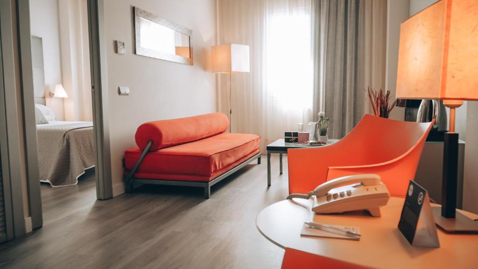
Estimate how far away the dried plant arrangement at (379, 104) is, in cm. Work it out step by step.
Edges: (381, 89), (381, 117)
Physical size across the view: about 26.2 cm
Apparent size = 117 - 89 = 28 px
Focal length: about 360 px
Depth = focal length * physical size / apparent size = 360 * 26.2 / 28 = 336.9 cm
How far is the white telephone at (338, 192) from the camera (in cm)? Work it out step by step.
Edges: (289, 195), (388, 201)
Physical size across the view: about 32.2 cm
Apparent size = sqrt((388 - 289)^2 + (201 - 195)^2) = 99 px
Depth = focal length * physical size / apparent size = 360 * 32.2 / 99 = 117.1 cm
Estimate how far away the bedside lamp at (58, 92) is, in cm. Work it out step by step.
Edges: (49, 93), (67, 94)
Physical size across the view: about 28.8 cm
Apparent size = sqrt((67 - 49)^2 + (94 - 93)^2) = 18 px
Depth = focal length * physical size / apparent size = 360 * 28.8 / 18 = 576.0 cm
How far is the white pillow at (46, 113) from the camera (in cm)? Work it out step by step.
Edges: (36, 103), (53, 121)
Physical size across the view: about 35.0 cm
Apparent size = sqrt((53 - 36)^2 + (121 - 103)^2) = 25 px
Depth = focal length * physical size / apparent size = 360 * 35.0 / 25 = 504.0 cm
